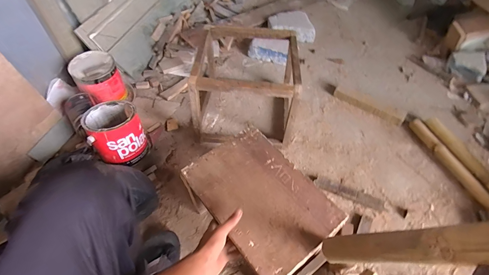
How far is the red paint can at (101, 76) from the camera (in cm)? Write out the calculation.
Opposite edges: (86, 51), (111, 101)
Actual size ≈ 20.9 cm
Apparent size = sqrt((111 - 86)^2 + (101 - 51)^2) = 56 px
Focal length ≈ 270 px
Distance = focal length * actual size / apparent size = 270 * 20.9 / 56 = 100.8 cm
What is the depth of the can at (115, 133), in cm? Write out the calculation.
Opposite edges: (102, 102), (131, 166)
Actual size ≈ 21.7 cm
Apparent size = sqrt((131 - 102)^2 + (166 - 102)^2) = 70 px
Distance = focal length * actual size / apparent size = 270 * 21.7 / 70 = 83.7 cm
